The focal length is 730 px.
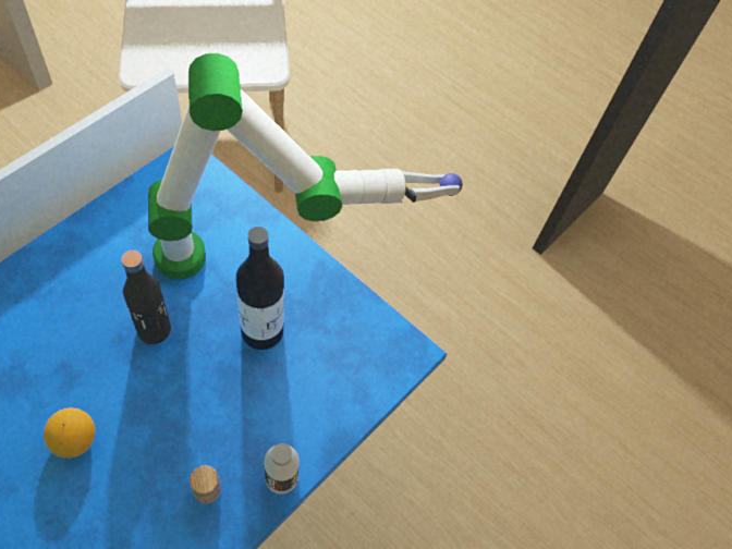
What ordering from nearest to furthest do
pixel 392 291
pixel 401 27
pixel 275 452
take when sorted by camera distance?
pixel 275 452
pixel 392 291
pixel 401 27

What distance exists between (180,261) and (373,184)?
0.388 meters

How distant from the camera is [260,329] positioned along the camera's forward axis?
1.210 meters

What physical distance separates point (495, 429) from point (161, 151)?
1090 millimetres

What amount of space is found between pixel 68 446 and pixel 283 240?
1.776ft

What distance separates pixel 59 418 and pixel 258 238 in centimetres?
42.8

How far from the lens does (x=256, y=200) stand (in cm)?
144.6

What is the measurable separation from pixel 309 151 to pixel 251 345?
1207 mm

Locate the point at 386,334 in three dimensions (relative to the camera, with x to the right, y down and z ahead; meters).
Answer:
(0.036, 0.109, 1.318)

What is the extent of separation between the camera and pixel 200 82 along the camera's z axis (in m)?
0.981

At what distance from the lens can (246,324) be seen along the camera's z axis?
1.209 meters

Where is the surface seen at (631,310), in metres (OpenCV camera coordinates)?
(0.763, 0.105, 2.163)

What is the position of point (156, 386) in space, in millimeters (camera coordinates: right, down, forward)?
(-356, 190, 1221)

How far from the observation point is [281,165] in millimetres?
1102

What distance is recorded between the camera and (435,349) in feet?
4.310

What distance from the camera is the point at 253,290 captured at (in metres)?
1.112

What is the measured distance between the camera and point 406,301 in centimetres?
210.3

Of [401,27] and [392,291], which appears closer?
[392,291]

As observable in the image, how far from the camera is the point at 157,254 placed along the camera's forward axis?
4.320 ft

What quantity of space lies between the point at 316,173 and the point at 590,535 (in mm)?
1206

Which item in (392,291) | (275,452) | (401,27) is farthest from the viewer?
(401,27)

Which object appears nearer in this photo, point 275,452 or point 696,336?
point 275,452
